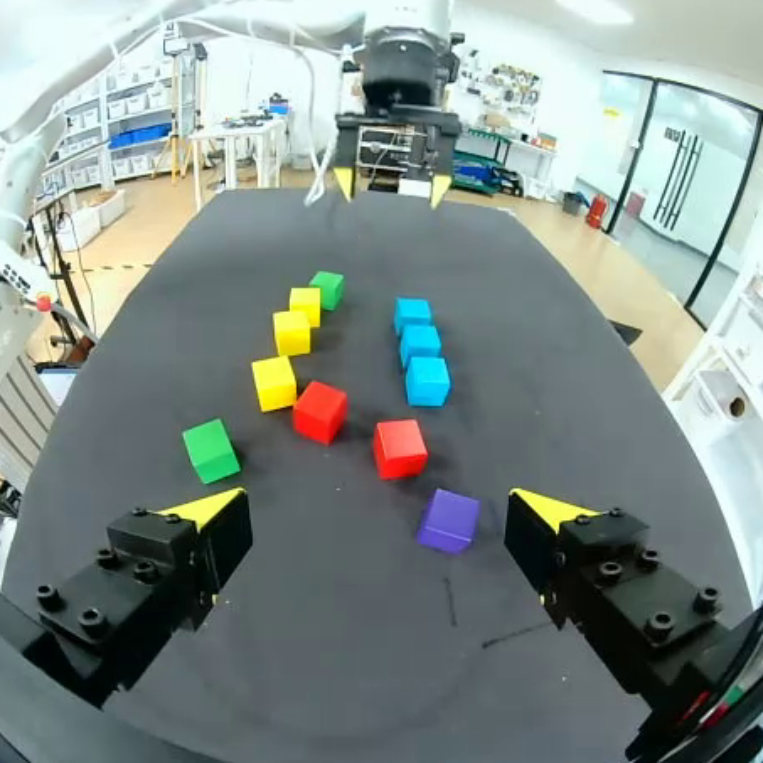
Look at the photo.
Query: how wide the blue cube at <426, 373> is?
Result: 36 mm
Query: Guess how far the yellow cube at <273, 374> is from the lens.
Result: 265 mm
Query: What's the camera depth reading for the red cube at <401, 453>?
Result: 232 mm
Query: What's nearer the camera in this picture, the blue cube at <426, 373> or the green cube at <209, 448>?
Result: The green cube
